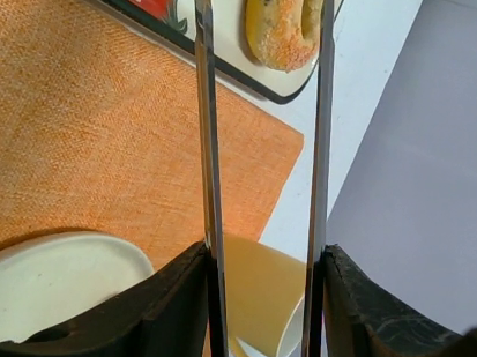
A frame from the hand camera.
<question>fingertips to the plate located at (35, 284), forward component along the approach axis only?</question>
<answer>Approx. 3.0cm.</answer>
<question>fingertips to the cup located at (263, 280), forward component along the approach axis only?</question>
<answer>Approx. 9.5cm.</answer>
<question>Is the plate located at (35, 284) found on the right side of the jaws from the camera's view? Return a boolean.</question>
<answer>false</answer>
